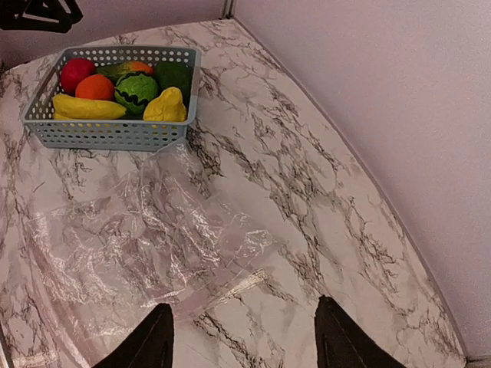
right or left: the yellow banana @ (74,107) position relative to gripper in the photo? Left.
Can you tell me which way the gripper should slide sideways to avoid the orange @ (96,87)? Right.
